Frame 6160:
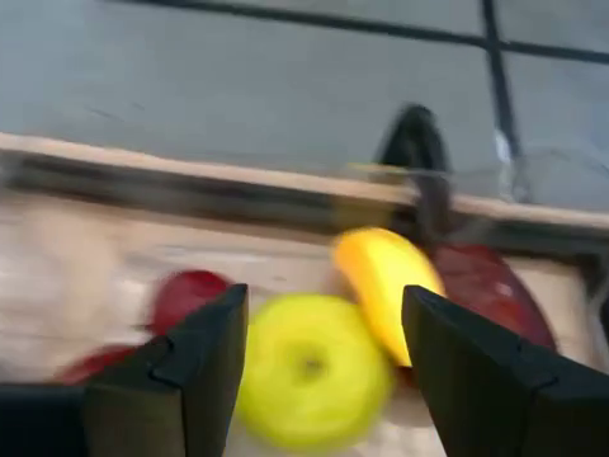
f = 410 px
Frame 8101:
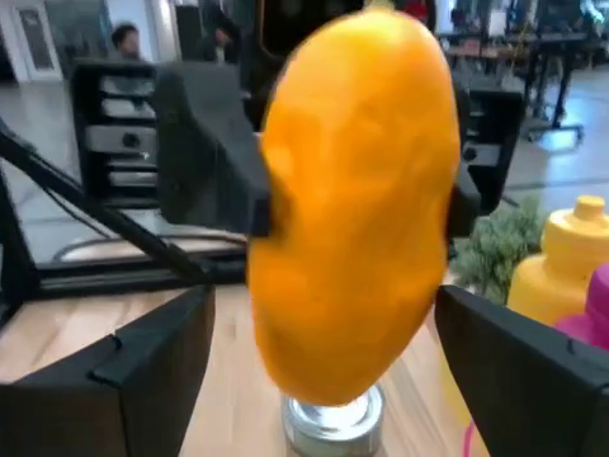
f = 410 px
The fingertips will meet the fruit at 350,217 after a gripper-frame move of 0.3 centimeters to the right, 2.7 centimeters up and 1.2 centimeters back.
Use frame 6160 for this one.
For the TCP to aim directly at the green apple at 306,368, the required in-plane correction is 0.3 centimeters to the left and 5.2 centimeters down.
